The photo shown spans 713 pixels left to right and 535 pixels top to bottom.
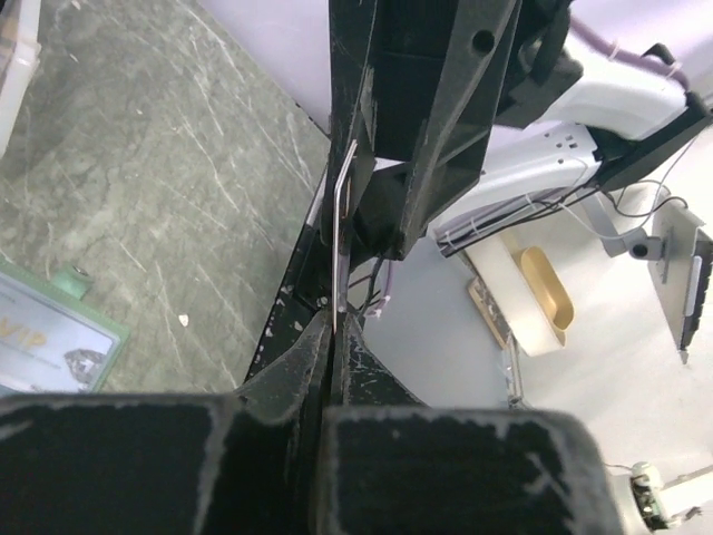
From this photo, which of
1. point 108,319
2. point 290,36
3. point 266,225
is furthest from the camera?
point 290,36

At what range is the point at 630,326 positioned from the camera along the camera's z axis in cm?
124.7

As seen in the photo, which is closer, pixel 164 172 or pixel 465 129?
pixel 465 129

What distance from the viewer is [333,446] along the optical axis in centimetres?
3.2

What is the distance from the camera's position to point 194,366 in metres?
0.354

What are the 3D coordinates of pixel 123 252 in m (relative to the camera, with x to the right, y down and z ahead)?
(-0.188, -0.015, 0.351)

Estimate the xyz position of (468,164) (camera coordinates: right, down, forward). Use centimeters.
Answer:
(5.2, -4.8, 19.9)

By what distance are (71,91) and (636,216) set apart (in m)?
0.855

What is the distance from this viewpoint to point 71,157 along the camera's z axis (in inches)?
13.85

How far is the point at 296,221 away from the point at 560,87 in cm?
33.1

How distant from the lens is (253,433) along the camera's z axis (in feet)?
0.125

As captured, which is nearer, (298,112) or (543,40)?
(543,40)

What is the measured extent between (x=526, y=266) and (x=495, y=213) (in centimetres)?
19.4

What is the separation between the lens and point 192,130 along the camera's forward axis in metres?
0.470

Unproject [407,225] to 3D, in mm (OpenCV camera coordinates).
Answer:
(18, -15, 151)

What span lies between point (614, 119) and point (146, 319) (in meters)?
0.439

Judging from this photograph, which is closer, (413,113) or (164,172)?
(413,113)

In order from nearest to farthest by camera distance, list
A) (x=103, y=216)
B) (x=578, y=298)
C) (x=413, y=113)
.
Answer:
(x=413, y=113) < (x=103, y=216) < (x=578, y=298)

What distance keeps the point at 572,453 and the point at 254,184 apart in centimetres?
51.1

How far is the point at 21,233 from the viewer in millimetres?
299

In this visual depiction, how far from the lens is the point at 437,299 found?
75.4 centimetres

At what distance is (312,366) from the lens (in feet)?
0.322

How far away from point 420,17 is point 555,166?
0.338 m
